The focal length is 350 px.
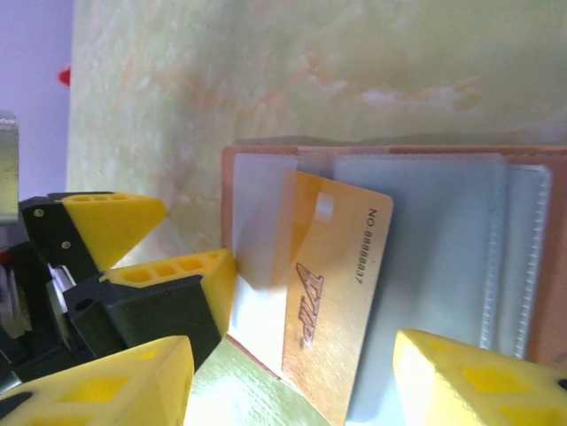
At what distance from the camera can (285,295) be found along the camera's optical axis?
151mm

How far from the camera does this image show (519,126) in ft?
0.297

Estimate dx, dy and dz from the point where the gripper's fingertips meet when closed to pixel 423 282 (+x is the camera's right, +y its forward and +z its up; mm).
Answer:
(41, 14, 15)

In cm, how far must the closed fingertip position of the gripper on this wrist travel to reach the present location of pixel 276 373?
7.6

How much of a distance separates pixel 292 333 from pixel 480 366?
8.9 cm

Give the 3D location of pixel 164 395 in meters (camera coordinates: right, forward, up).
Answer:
(-0.027, 0.076, -0.040)

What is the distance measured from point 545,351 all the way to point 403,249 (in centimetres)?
4.4

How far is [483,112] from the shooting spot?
97 mm

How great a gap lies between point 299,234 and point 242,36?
0.114 metres

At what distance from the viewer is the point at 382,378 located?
120mm

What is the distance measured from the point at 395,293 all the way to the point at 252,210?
0.082 metres

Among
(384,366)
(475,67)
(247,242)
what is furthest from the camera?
(247,242)

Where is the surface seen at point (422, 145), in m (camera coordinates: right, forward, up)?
(0.044, 0.110, 0.022)

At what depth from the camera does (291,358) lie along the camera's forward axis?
0.150 m

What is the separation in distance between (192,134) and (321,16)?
11.5 centimetres

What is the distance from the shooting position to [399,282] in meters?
0.112

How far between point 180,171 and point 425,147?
17.3 cm

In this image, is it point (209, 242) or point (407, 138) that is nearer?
point (407, 138)

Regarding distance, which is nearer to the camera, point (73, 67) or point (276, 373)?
point (276, 373)

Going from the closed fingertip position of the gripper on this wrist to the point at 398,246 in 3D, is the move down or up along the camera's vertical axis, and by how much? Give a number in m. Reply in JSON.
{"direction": "up", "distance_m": 0.026}

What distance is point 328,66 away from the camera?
0.139 metres

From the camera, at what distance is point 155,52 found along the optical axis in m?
0.268

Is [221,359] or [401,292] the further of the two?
[221,359]

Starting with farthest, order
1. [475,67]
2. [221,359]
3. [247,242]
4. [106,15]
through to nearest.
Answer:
[106,15] → [221,359] → [247,242] → [475,67]

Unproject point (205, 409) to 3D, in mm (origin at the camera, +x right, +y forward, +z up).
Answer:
(-50, 214, -122)

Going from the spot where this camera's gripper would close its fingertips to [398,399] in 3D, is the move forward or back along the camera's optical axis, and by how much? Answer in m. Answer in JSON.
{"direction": "forward", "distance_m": 0.022}

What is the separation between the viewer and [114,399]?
62mm
